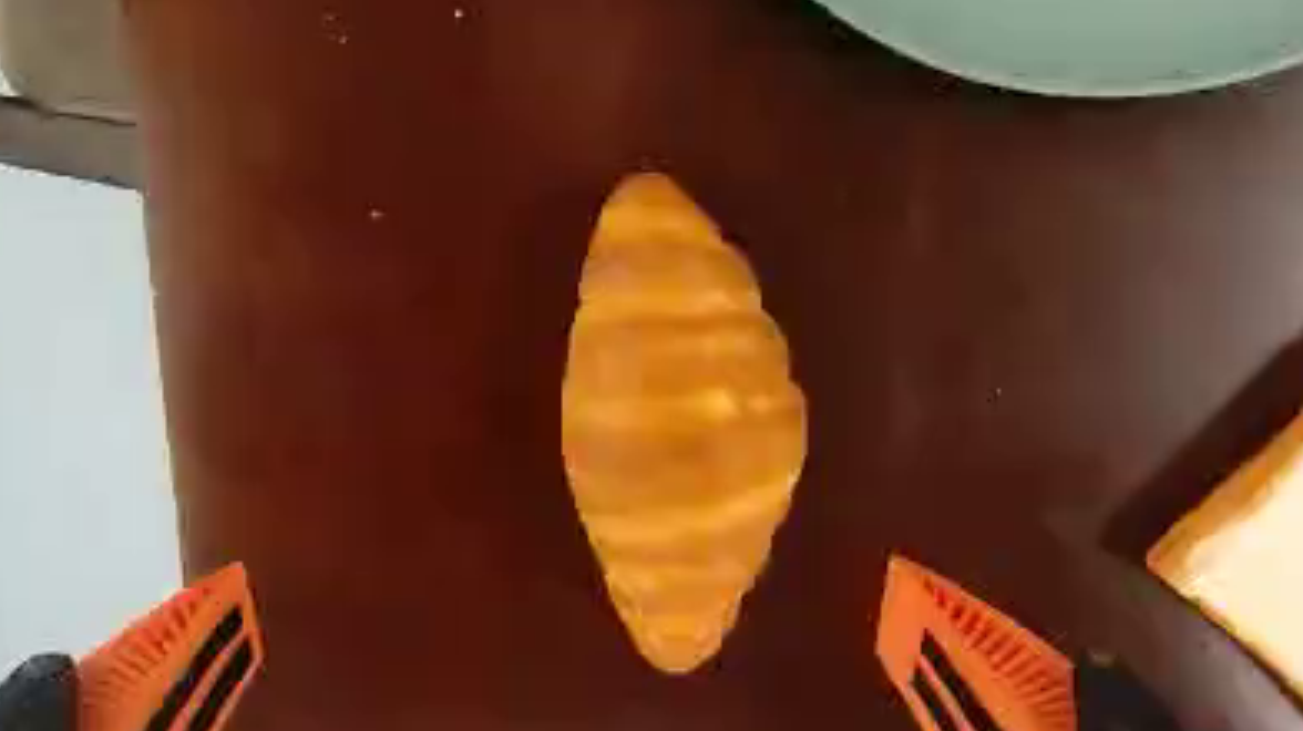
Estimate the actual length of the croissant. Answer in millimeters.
~135 mm
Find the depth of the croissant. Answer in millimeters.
~199 mm
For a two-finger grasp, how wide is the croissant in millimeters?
~63 mm
